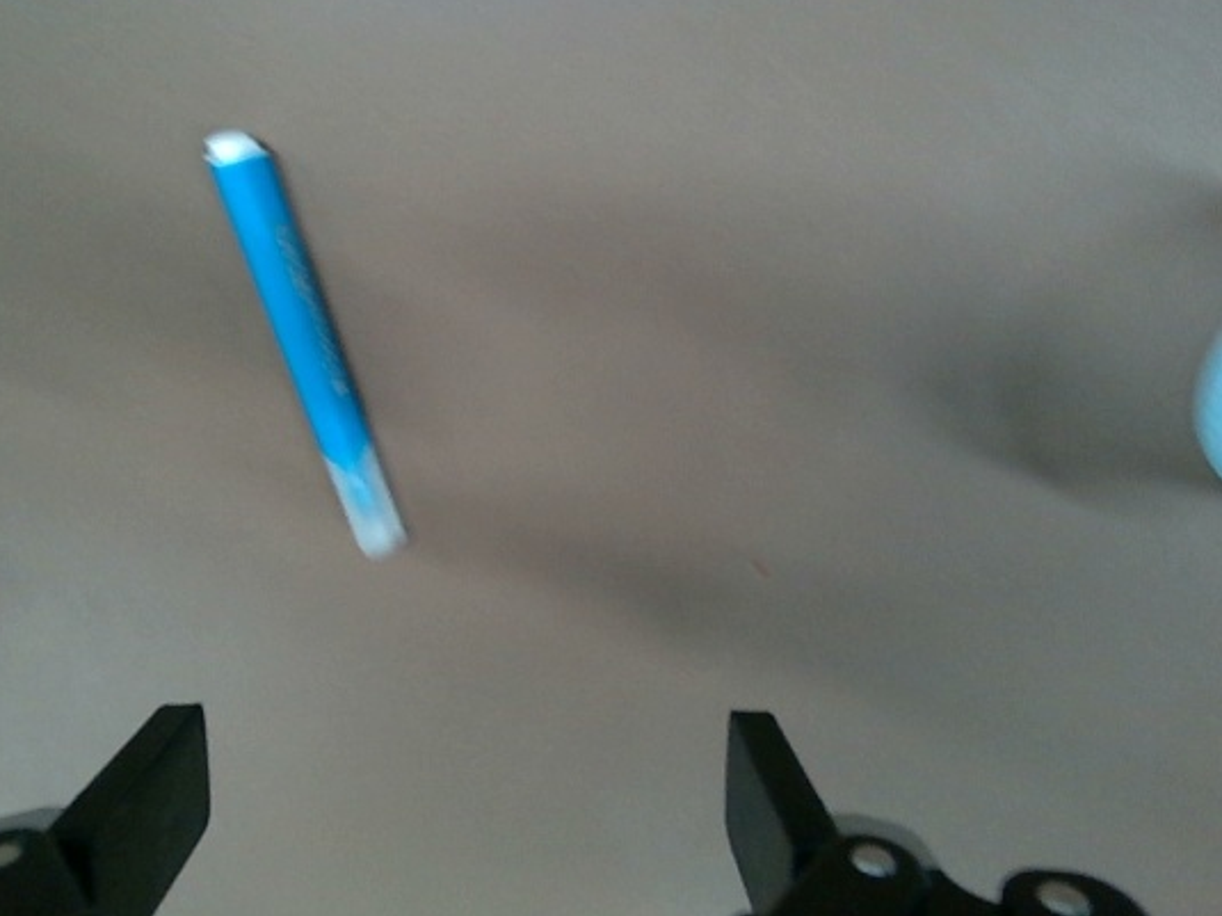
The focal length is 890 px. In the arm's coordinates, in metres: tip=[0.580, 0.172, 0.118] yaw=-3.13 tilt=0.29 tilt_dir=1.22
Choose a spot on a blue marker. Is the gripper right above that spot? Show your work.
Blue marker: pixel (243, 167)
Where the gripper would land: (536, 455)
Error right in the picture ≈ -0.077 m
Error up in the picture ≈ 0.090 m
Picture right, in the arm's axes = (cos(yaw), sin(yaw)) = (cos(-3.13), sin(-3.13)) = (-1.000, -0.012)
Picture up, in the arm's axes = (-sin(yaw), cos(yaw)) = (0.012, -1.000)
Move = error right × picture right + error up × picture up = -0.077 × (-1.000, -0.012) + 0.090 × (0.012, -1.000) = (0.078, -0.089) m
New position = tip + move = (0.580, 0.172) + (0.078, -0.089) = (0.658, 0.083) m
Length of the move = √(0.078² + (-0.089)²) = 0.118 m
Lined up (within 0.02 m)? 0.118 ≥ 0.02, so no
